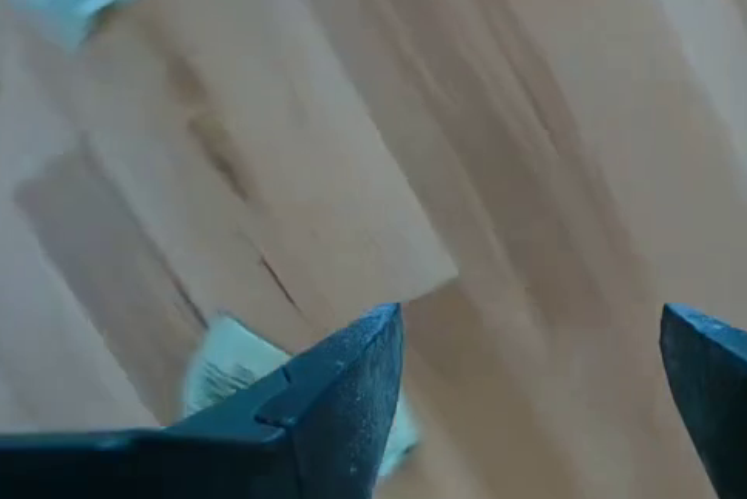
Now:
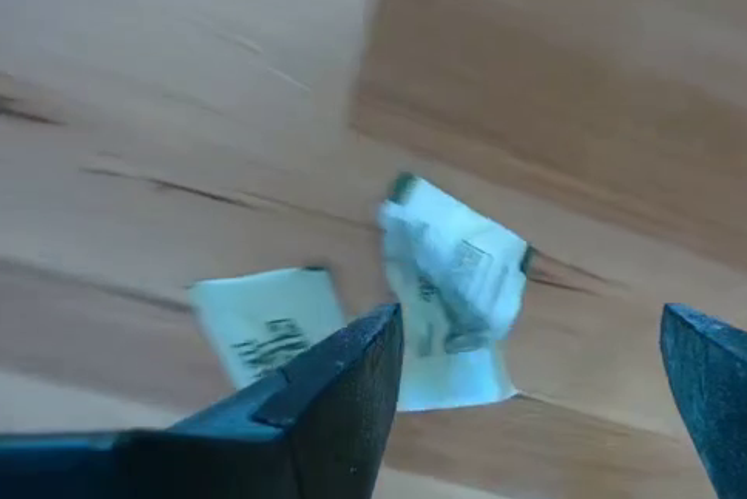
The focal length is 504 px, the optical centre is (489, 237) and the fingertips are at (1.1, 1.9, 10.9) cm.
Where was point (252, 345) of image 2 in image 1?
[222, 374]
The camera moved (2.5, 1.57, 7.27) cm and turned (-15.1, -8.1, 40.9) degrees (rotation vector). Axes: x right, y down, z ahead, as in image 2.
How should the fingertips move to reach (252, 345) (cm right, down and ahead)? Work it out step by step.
Same point in image 1: (222, 374)
Lens distortion: small
Without the rotation = (222, 374) rotated by (15.1, 8.1, -40.9) degrees = (409, 346)
Disparity in x = 409 - 252 = 157 px
Pixels from centre = 409 - 489 = -80 px
Depth = (focal length * move right - pixels from centre * move ahead) / disparity = (504 * 2.5 - (-80) * 7.27) / 157 = (1260 - (-581.6)) / 157 = 1841.6 / 157 = 11.7 cm
Right of the camera = (x - centre x) * depth / focal length = (252 - 489) * 11.7 / 504 = -5.5 cm
Down from the camera = (y - centre y) * depth / focal length = (345 - 237) * 11.7 / 504 = 2.5 cm
From the fingertips = (right, down, depth) - fingertips = (-5.5, 2.5, 11.7) - (1.1, 1.9, 10.9) = (-6.6, 0.6, 0.8) cm
Between the fingers? no
